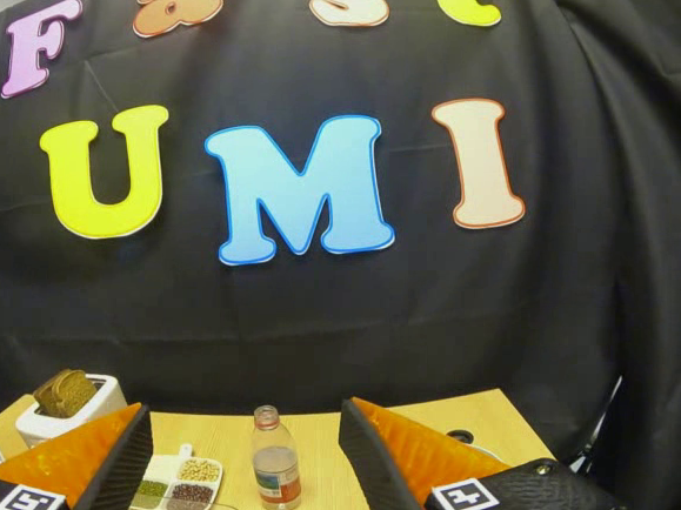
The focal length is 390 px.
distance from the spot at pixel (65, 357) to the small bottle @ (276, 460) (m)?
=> approx. 0.649 metres
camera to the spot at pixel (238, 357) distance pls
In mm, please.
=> approx. 744 millimetres
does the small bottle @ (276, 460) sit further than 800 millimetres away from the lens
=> no
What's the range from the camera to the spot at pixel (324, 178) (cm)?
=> approx. 72.0 centimetres
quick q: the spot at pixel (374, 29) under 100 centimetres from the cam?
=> yes
